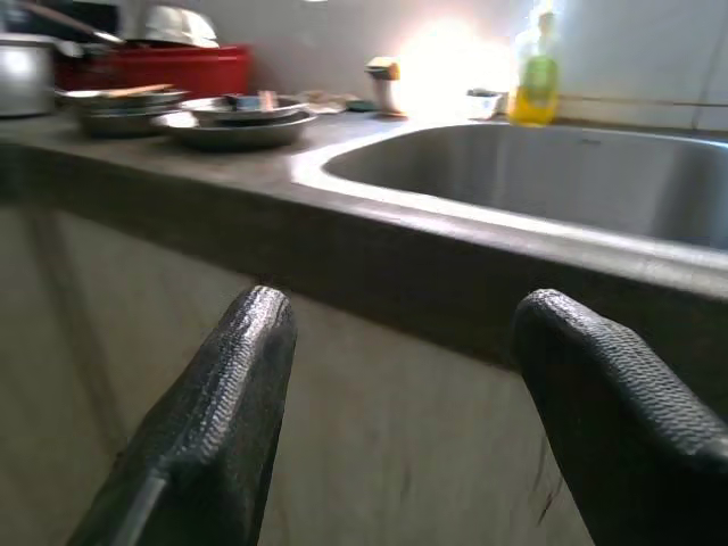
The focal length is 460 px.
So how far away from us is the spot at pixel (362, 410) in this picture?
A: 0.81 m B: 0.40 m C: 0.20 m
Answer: B
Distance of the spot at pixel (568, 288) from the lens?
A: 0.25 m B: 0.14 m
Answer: A
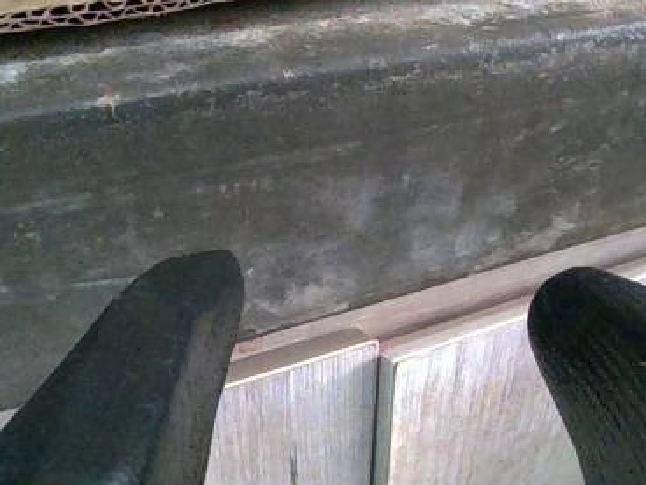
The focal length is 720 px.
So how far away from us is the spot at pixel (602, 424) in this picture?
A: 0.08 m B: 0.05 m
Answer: A
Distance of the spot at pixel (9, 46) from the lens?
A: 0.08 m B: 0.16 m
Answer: B
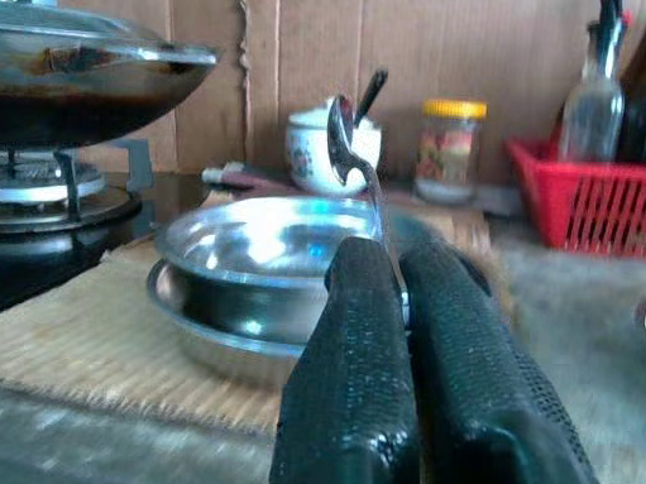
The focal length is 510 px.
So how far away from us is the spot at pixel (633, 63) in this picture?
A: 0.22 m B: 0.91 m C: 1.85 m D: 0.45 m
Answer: D
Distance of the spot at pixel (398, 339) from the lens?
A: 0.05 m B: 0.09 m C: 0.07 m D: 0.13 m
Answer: C
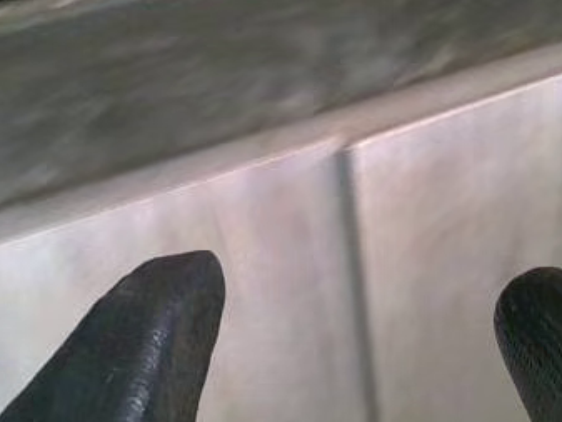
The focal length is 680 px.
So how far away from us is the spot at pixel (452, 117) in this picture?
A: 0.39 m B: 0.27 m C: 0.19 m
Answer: A
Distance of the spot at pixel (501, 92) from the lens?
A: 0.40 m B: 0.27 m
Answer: A
